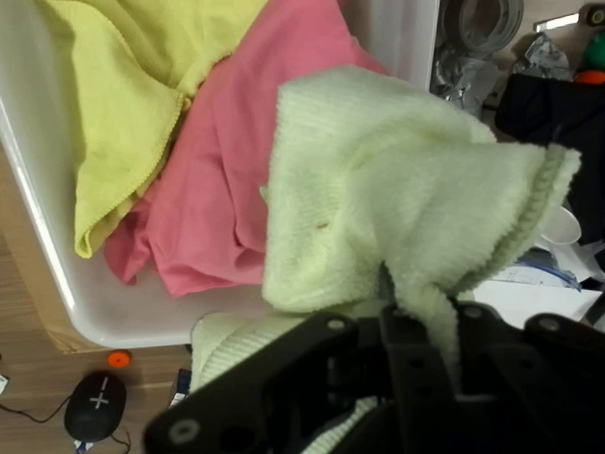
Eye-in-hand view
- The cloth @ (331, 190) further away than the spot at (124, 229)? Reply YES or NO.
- NO
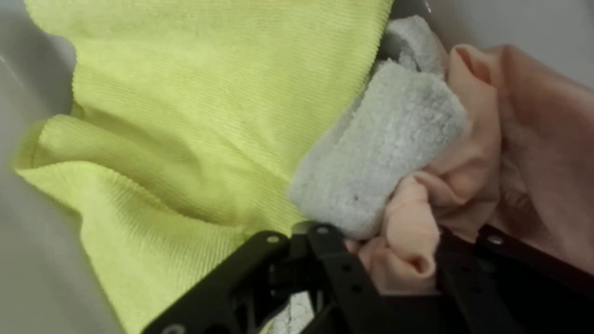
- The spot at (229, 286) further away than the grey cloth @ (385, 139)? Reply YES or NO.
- NO
